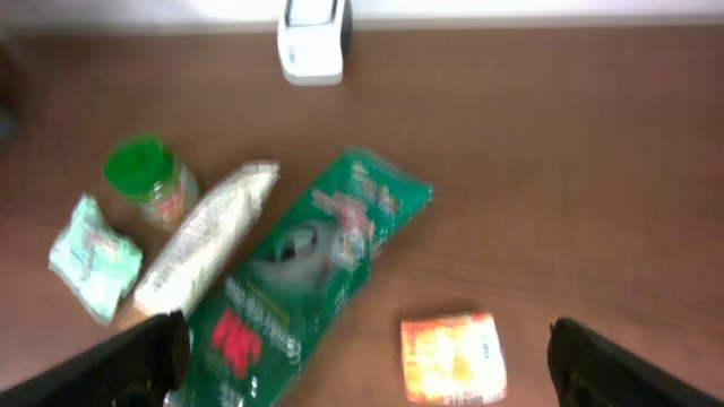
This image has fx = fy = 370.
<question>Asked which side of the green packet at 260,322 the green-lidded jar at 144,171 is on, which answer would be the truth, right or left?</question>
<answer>Left</answer>
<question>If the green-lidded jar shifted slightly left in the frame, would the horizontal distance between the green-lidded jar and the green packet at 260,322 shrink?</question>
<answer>No</answer>
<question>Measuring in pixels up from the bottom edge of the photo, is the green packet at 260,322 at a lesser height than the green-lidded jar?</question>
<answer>Yes</answer>
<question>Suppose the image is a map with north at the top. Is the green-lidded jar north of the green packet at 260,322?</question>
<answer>Yes</answer>
